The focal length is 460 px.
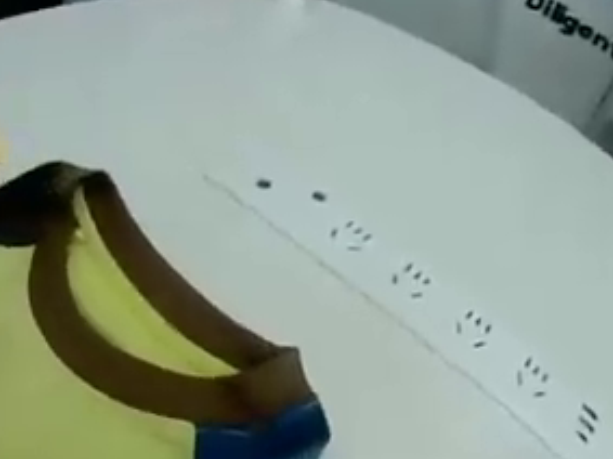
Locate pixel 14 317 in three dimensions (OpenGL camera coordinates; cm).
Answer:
(-11.7, -3.1, -15.5)

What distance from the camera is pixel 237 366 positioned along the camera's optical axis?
0.166 meters

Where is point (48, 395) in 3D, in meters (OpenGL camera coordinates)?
(-0.092, -0.056, -0.136)

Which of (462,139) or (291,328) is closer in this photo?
(291,328)

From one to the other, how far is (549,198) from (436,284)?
22.0 cm

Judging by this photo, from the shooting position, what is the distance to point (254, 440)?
143 mm

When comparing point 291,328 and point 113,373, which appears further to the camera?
point 291,328

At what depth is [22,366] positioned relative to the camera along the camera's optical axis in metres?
0.141

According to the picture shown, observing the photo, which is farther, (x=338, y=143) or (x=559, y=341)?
(x=338, y=143)

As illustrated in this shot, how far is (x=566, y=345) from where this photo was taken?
0.774ft

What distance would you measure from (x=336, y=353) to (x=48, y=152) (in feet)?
0.680

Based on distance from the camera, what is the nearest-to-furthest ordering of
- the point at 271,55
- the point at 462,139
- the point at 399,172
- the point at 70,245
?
the point at 70,245 < the point at 399,172 < the point at 462,139 < the point at 271,55

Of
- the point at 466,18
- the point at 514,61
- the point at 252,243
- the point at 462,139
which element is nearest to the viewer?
the point at 252,243

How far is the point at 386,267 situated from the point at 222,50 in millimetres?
310

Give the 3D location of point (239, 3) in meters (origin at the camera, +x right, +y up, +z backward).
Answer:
(-0.093, 0.348, -0.632)

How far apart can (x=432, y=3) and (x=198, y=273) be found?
3.191 feet

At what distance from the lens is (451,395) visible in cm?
18.7

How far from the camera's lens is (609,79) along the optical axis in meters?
1.779

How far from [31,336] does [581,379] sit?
277 mm

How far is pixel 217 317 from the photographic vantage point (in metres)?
0.184

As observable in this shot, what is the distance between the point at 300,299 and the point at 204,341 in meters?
0.052

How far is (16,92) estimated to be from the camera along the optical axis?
11.85 inches

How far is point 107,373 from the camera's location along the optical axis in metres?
0.150
